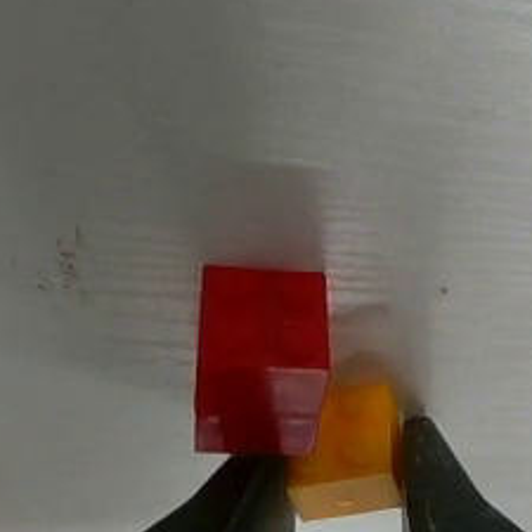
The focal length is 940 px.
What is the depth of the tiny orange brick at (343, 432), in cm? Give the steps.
Real span: about 2.0 cm
Edge pixels: (342, 382), (345, 517)
Span in pixels = sqrt((345 - 342)^2 + (517 - 382)^2) = 135 px
Distance = focal length * real span / span in pixels = 940 * 2.0 / 135 = 13.9 cm
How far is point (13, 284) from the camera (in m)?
0.118
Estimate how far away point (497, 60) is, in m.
0.099
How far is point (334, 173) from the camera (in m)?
0.109
